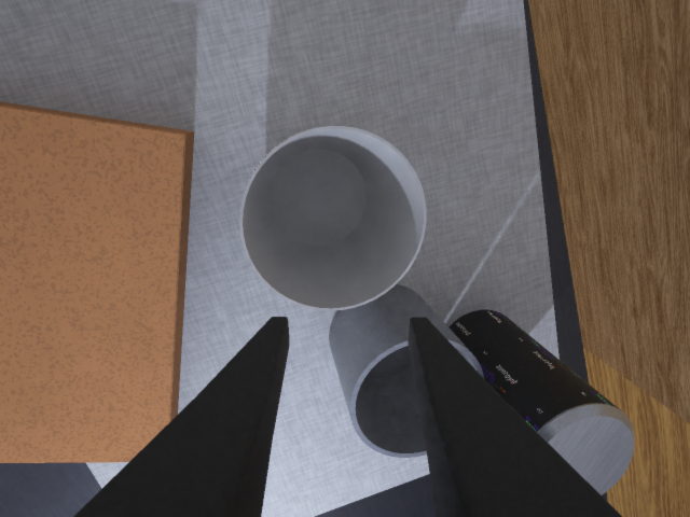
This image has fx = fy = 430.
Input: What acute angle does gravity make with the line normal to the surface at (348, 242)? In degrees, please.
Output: Roughly 70°.
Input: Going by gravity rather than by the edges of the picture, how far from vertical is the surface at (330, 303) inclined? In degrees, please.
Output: Roughly 4°.
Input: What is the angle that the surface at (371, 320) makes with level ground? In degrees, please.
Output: Roughly 90°.
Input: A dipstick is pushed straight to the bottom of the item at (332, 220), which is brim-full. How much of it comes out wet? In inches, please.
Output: Roughly 2.7 in.
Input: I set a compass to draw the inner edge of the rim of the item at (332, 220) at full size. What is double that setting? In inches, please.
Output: Roughly 3.5 in.
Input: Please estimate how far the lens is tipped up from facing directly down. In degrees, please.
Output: Roughly 21°.
